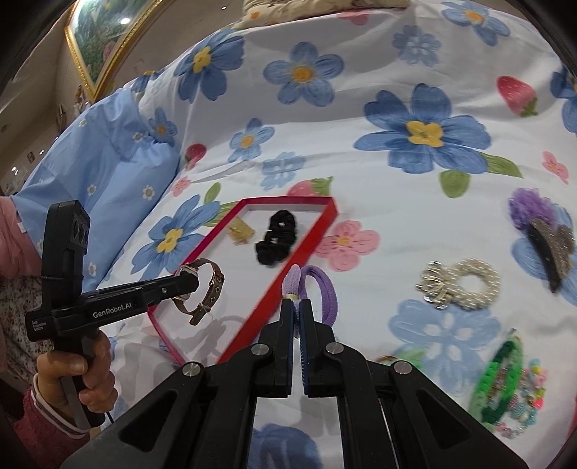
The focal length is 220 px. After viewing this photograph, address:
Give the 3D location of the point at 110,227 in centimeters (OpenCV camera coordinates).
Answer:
(-57.6, -6.2, 52.5)

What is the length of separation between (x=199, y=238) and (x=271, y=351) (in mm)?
391

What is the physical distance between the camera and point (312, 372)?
71 mm

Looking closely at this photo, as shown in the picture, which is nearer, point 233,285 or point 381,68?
point 233,285

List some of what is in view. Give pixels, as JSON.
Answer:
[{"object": "purple hair tie", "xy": [325, 292]}]

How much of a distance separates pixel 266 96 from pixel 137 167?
51.2 centimetres

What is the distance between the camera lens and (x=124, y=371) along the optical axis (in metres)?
0.200

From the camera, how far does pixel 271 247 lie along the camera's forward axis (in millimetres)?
298

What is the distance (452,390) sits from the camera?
0.116m

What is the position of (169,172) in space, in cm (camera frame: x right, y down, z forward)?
(-43.5, -26.3, 66.3)

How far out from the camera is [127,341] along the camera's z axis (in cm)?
24.2

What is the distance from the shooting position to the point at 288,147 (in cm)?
47.4

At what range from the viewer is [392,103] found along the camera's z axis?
1.194ft

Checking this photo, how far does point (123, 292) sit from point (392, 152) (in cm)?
42.3

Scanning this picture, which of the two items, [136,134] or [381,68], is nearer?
[381,68]

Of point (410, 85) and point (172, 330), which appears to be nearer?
point (172, 330)

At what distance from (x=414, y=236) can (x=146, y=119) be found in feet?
3.084

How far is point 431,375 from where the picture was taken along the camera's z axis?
134 millimetres
